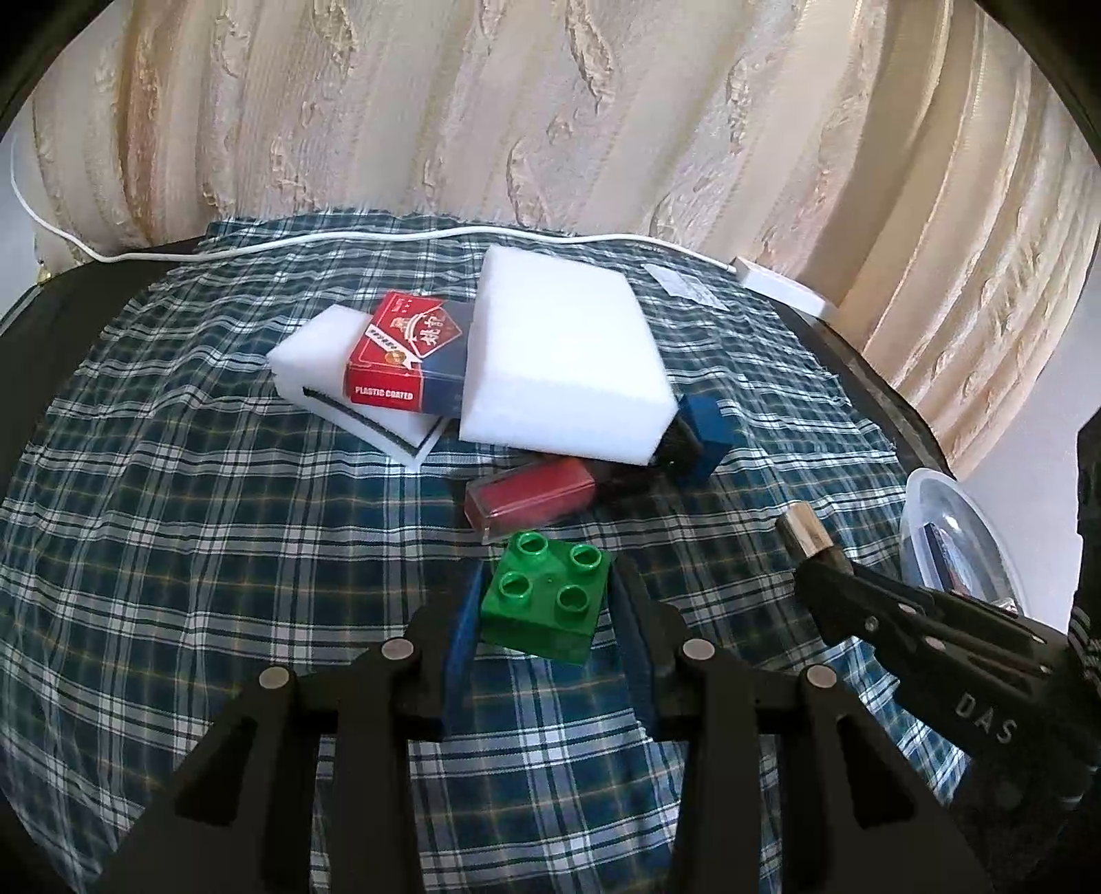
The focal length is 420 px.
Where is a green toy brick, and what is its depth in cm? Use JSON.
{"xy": [544, 597], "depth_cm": 11.0}
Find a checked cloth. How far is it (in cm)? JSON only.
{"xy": [193, 532], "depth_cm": 12.1}
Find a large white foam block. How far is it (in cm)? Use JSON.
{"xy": [563, 361], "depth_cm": 11.5}
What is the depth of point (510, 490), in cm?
15.4
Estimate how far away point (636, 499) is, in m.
0.187
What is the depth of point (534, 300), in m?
0.131
